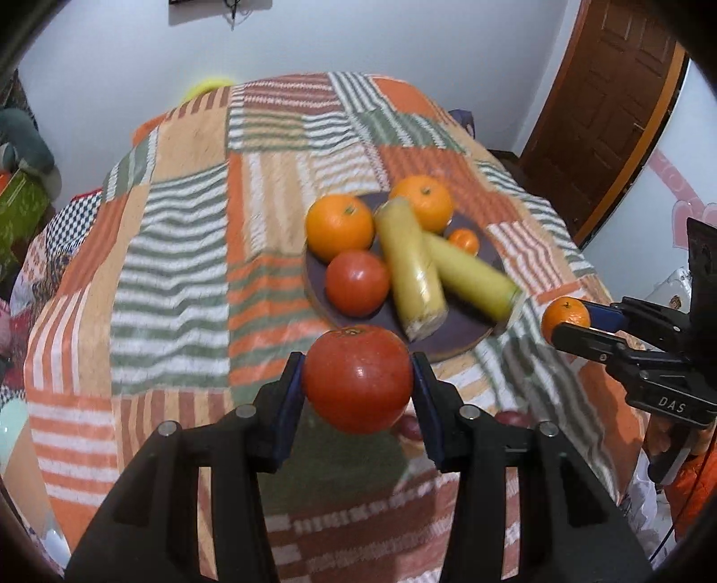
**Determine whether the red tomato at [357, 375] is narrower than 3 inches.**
yep

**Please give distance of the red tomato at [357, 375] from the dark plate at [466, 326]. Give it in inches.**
6.1 inches

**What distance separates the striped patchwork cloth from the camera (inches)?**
8.2 inches

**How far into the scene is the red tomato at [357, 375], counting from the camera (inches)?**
3.6 inches

